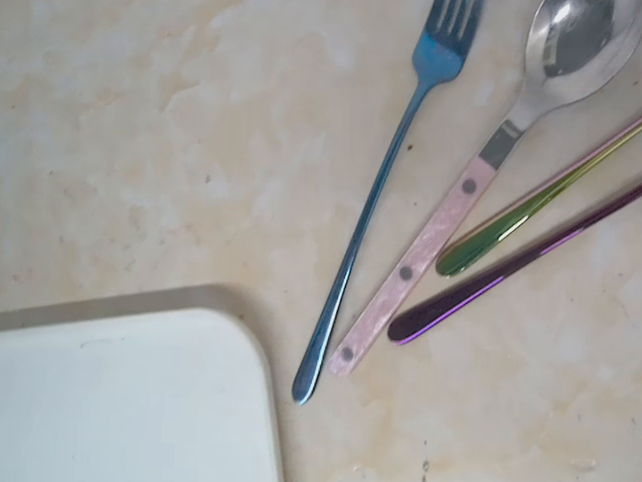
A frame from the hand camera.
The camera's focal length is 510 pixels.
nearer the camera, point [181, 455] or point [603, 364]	point [603, 364]
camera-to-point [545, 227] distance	20.9 centimeters
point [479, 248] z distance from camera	21.9 centimeters
